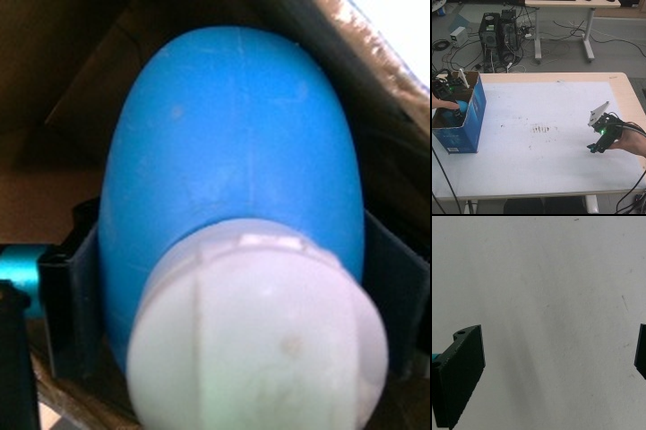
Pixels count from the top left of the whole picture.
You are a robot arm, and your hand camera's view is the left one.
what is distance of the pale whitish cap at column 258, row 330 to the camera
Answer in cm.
5.4
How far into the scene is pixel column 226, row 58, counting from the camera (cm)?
8.2
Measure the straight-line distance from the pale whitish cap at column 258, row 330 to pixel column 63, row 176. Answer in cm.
16.5
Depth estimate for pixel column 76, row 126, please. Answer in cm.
23.8
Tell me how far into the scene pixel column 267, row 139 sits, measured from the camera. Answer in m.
0.076
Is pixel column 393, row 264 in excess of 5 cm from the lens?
Yep.
